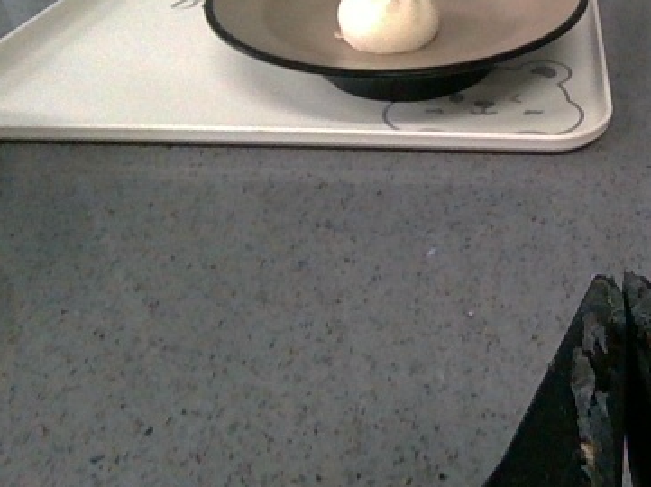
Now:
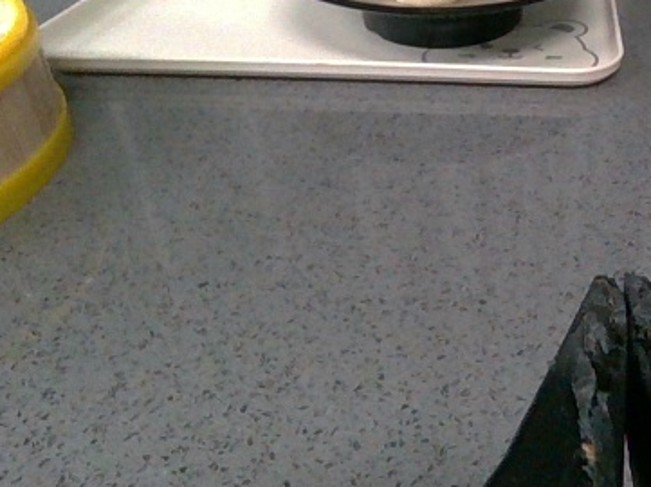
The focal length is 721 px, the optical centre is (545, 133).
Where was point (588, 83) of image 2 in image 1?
[572, 149]
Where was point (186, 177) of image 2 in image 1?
[93, 292]
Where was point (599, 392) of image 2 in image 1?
on the gripper
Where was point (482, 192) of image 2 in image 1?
[446, 308]
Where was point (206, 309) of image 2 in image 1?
out of view
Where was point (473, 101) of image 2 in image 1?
[439, 175]
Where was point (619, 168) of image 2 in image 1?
[608, 269]
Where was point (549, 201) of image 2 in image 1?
[525, 320]
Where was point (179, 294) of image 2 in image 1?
[63, 478]
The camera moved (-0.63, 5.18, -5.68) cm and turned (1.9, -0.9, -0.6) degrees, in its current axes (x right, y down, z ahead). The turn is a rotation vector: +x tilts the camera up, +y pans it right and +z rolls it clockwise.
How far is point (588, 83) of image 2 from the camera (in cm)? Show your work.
Match in image 1: (572, 149)
Lens distortion: small
Corrected for the turn = (572, 149) rotated by (-1.9, 0.9, 0.6) degrees = (583, 173)
Disparity in y = 173 − 83 = 90 px
Pixels from centre = 173 − 133 = 40 px
Depth = (focal length × move down − pixels from centre × move ahead) ÷ disparity = (721 × 5.18 − 40 × (-5.68)) ÷ 90 = (3734.78 − (-227.2)) ÷ 90 = 3961.98 ÷ 90 = 44.0 cm
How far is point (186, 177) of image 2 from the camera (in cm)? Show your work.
Match in image 1: (93, 292)
Lens distortion: small
Corrected for the turn = (93, 292) rotated by (-1.9, 0.9, 0.6) degrees = (103, 311)
Disparity in y = 311 − 177 = 134 px
Pixels from centre = 311 − 133 = 178 px
Depth = (focal length × move down − pixels from centre × move ahead) ÷ disparity = (721 × 5.18 − 178 × (-5.68)) ÷ 134 = (3734.78 − (-1011.04)) ÷ 134 = 4745.82 ÷ 134 = 35.4 cm
